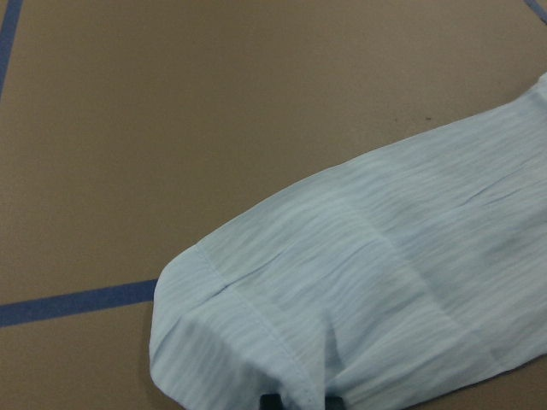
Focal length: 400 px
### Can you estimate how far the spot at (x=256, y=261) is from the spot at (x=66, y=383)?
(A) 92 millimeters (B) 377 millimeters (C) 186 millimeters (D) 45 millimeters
(A)

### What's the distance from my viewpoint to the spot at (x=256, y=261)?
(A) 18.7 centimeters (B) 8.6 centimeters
(A)

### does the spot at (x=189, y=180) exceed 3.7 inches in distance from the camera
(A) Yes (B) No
(A)

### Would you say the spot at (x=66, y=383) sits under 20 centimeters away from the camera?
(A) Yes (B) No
(A)

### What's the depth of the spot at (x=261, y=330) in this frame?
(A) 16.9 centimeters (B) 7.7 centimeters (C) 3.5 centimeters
(A)

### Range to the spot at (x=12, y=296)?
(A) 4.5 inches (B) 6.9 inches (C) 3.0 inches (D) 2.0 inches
(B)

